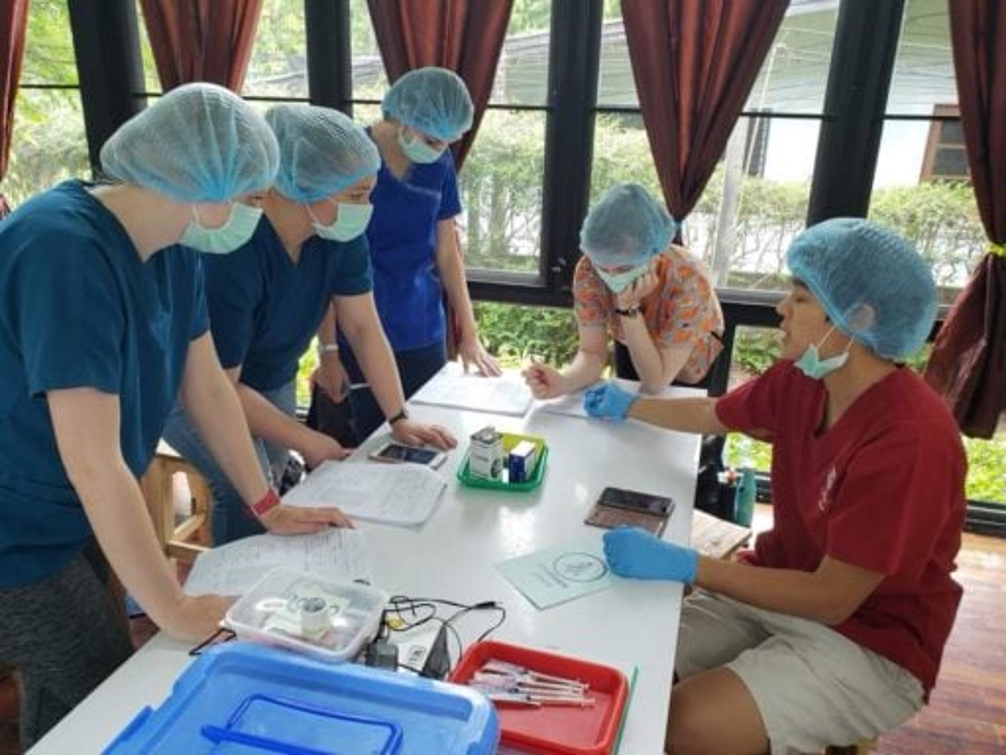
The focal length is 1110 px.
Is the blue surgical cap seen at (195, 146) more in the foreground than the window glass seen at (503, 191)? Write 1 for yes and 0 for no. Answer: 1
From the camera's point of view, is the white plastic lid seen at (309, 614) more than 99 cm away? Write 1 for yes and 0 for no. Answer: 1
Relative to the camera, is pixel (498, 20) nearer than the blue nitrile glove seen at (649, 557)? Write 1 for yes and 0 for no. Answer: 0
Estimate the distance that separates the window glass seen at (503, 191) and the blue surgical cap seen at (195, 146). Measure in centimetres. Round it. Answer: Approximately 190 cm
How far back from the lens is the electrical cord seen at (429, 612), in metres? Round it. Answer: Approximately 1.48 m
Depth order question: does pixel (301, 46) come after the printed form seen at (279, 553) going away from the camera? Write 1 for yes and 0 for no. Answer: 1
